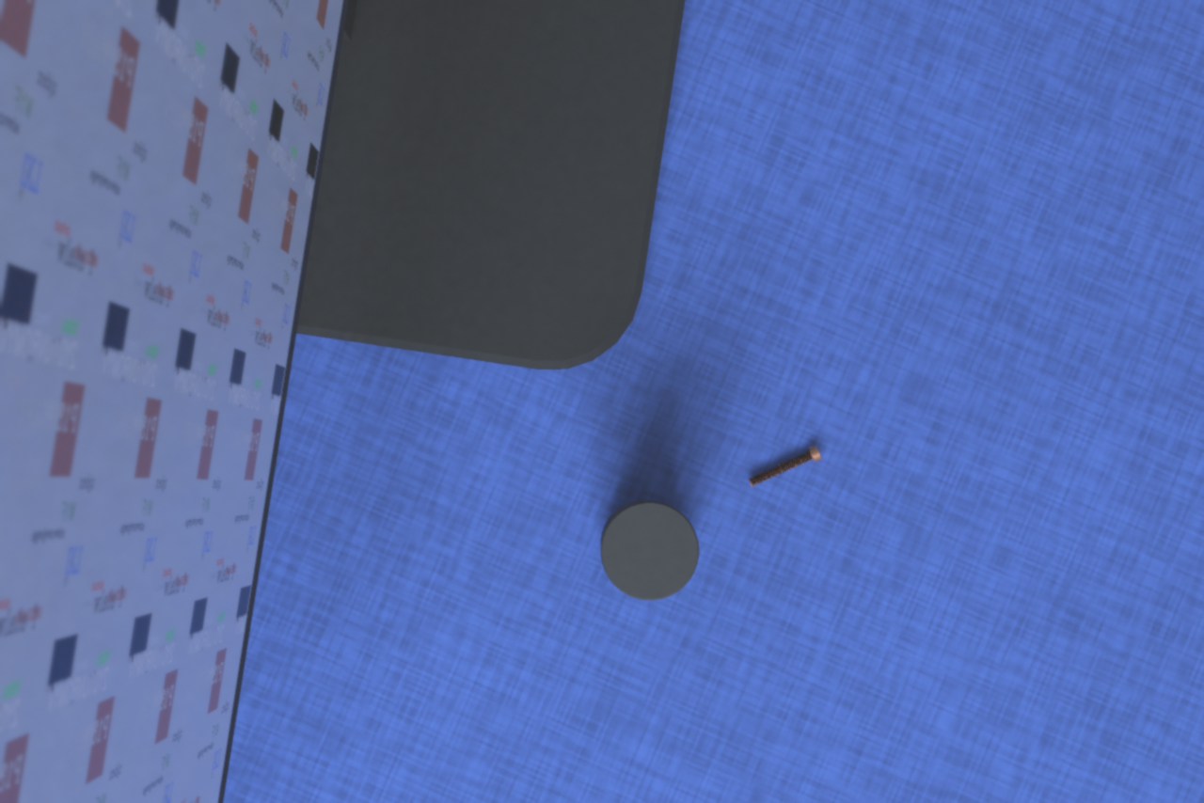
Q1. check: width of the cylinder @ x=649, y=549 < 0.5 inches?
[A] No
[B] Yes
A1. [A]

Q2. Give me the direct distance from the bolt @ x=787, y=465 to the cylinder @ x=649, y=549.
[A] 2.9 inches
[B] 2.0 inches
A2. [A]

